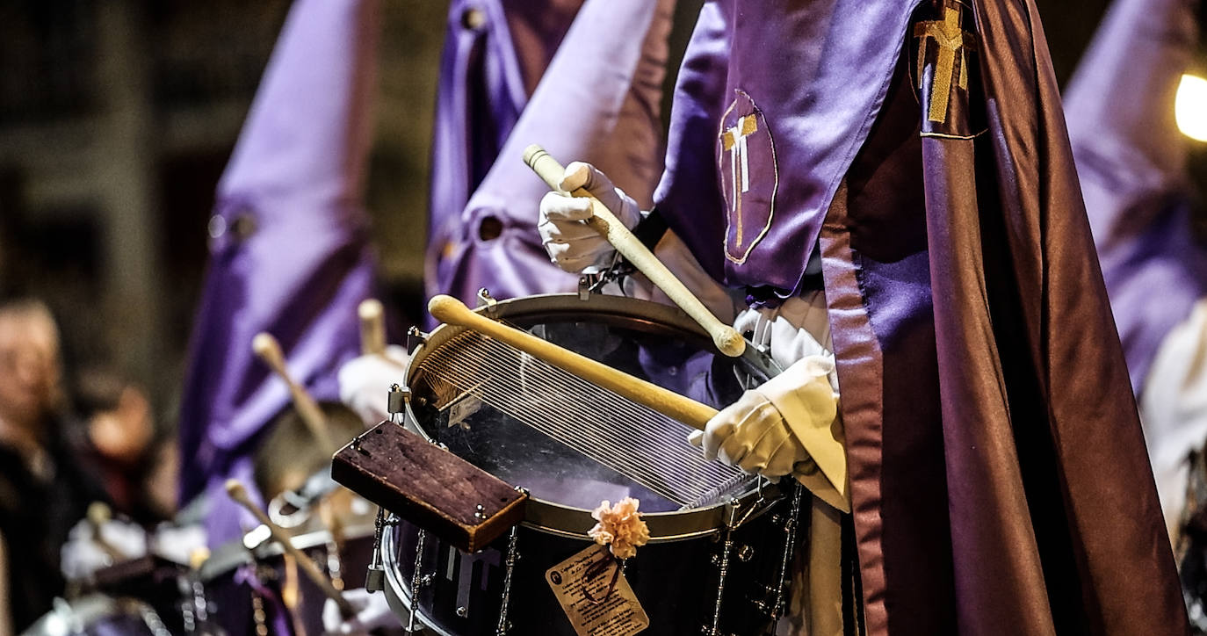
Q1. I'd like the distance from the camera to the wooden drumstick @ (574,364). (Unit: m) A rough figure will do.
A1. 1.7 meters.

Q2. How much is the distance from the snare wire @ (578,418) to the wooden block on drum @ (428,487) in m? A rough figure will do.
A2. 0.2 meters.

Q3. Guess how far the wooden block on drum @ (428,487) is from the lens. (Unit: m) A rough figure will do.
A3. 1.5 meters.

